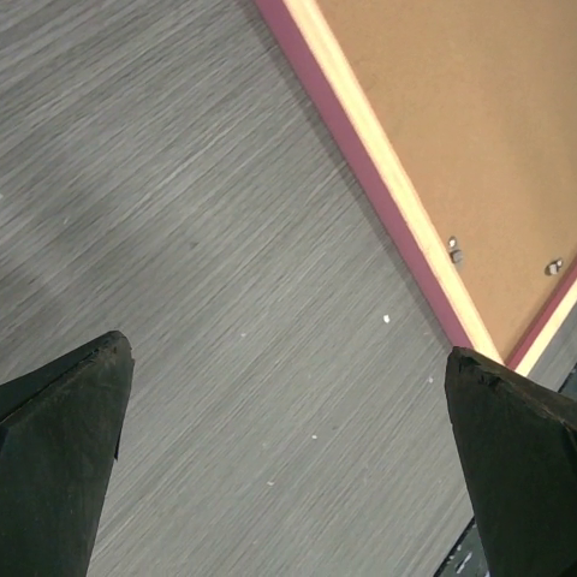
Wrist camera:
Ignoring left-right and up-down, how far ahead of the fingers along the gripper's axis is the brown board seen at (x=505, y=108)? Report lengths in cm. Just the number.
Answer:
21.8
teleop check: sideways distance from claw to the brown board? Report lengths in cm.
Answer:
13.4 to the right
